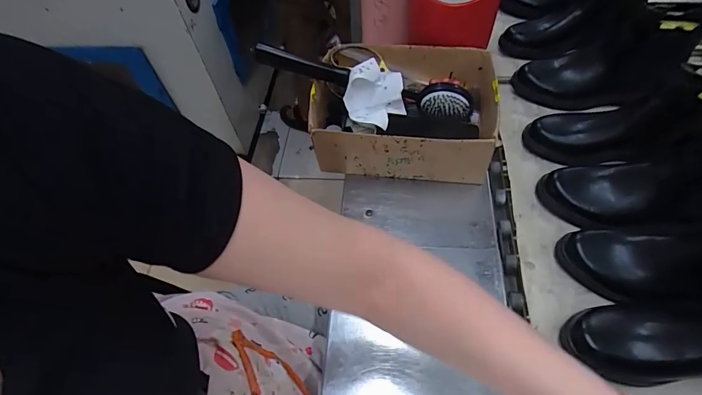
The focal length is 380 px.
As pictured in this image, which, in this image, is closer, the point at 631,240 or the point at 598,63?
the point at 631,240

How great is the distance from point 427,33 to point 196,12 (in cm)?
76.6

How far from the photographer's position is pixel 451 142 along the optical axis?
20.46 inches

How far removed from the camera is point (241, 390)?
1.138 ft

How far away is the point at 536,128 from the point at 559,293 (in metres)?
0.273

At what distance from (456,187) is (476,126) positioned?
100 mm

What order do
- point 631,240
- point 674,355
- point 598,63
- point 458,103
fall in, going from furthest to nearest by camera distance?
point 598,63 → point 458,103 → point 631,240 → point 674,355

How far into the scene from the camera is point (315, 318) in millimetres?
538

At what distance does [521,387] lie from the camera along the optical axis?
280 mm

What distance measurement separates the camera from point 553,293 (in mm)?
523

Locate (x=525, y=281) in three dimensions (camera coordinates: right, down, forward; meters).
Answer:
(0.248, 0.119, 0.541)

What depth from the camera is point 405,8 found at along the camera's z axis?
672mm

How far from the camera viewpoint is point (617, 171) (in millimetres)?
546

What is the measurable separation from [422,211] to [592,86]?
393 millimetres

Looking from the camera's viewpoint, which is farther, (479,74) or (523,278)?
(479,74)

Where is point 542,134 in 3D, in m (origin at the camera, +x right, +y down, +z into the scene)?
(0.318, -0.105, 0.635)

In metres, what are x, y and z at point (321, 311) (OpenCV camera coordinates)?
(-0.043, 0.162, 0.545)

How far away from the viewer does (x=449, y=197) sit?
59.5cm

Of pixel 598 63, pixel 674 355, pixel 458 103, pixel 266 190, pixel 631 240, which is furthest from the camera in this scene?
pixel 598 63

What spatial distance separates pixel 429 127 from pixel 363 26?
26.7cm

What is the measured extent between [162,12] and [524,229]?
3.539 ft

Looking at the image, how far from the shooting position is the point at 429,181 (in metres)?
0.609

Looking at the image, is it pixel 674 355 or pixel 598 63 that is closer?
pixel 674 355
